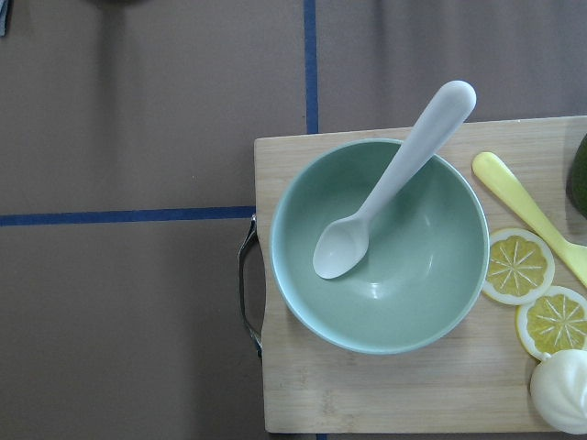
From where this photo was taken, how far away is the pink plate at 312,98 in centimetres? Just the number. Not in view.
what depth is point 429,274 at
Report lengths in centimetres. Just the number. 30
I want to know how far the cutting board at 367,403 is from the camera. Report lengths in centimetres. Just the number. 33
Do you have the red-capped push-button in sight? No.
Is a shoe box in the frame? No.
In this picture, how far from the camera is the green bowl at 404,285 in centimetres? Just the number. 31
